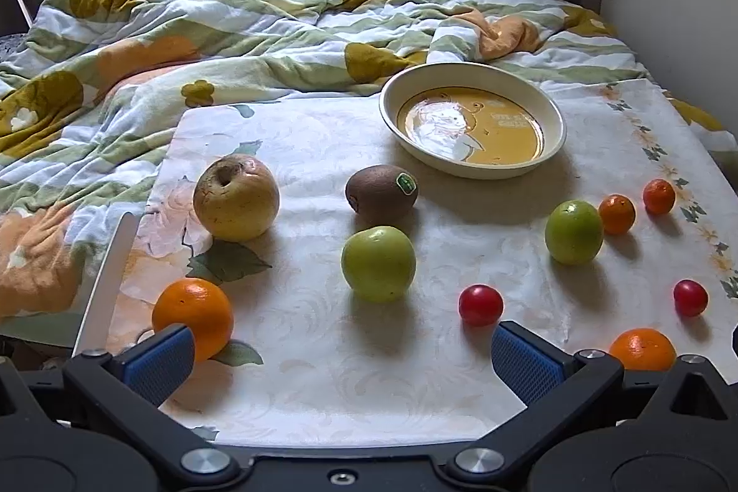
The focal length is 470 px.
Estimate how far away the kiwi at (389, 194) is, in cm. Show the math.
Actual size ≈ 6.0 cm
Endpoints: (346, 199), (418, 192)
Size in the image = √((418 − 346)² + (199 − 192)²) = 72 px
Distance = focal length × actual size / size in the image = 470 × 6.0 / 72 = 39.2 cm
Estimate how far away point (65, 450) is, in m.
0.056
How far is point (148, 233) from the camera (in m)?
0.391
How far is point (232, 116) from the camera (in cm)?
51.8
